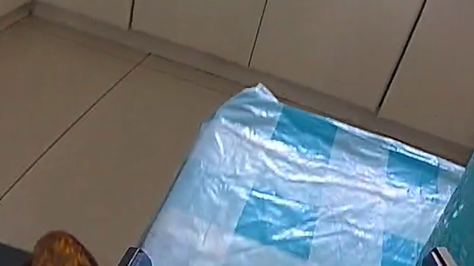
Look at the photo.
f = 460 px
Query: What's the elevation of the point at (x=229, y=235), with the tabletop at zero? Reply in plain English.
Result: Its height is 0.0 centimetres.
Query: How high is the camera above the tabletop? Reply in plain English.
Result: It's 24.3 centimetres up.
